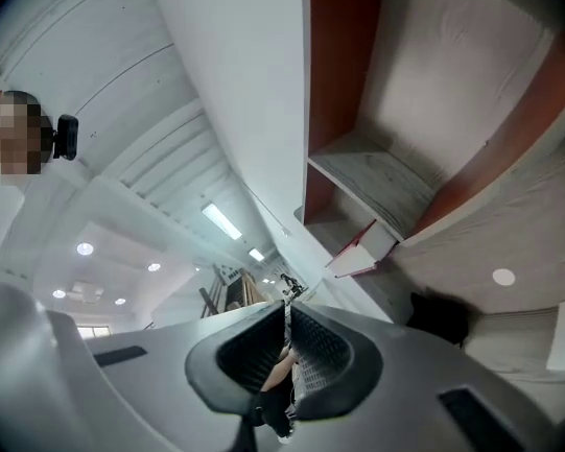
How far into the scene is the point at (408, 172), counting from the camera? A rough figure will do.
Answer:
9 in.
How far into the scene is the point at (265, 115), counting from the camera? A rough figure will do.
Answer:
21 in.
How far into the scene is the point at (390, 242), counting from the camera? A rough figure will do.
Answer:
8 in.
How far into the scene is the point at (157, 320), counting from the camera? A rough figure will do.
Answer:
91 in.
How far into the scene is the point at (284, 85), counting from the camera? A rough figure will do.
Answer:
14 in.
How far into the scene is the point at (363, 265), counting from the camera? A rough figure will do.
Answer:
10 in.
